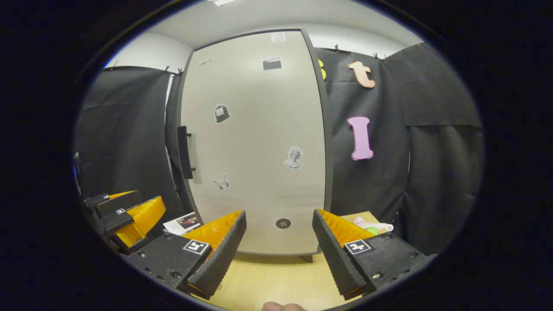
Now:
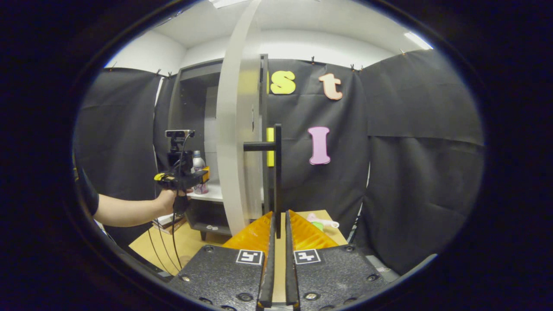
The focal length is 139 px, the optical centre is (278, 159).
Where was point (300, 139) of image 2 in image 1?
[339, 132]
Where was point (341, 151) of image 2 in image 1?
[382, 144]
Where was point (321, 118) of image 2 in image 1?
[358, 107]
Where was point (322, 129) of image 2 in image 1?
[362, 119]
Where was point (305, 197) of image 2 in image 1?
[347, 198]
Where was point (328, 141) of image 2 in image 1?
[370, 133]
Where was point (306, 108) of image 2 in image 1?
[342, 97]
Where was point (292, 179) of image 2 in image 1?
[333, 179]
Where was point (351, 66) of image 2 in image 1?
[375, 55]
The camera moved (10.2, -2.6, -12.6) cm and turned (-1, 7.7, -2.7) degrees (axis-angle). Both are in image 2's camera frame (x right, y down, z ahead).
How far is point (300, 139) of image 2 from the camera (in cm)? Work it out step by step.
In image 1: (339, 132)
Lens distortion: too large to triangulate
Estimated depth ≈ 80.0 cm
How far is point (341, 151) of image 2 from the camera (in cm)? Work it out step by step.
In image 1: (382, 144)
Lens distortion: too large to triangulate
Estimated depth ≈ 78.3 cm
